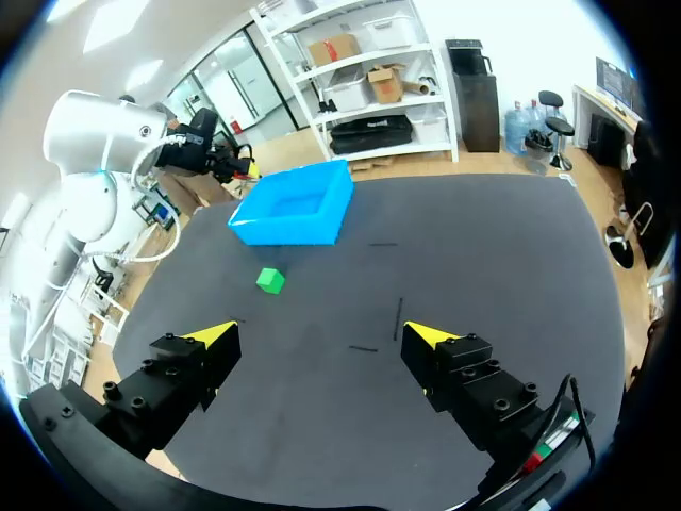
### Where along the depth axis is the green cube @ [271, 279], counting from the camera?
34.8 centimeters

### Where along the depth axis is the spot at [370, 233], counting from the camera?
37.2 centimeters

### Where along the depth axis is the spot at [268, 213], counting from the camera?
52.7 centimeters

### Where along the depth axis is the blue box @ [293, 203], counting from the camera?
51.9 centimeters

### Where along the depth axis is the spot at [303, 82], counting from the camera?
262.1 centimeters

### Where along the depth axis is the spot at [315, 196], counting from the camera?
50.2 centimeters

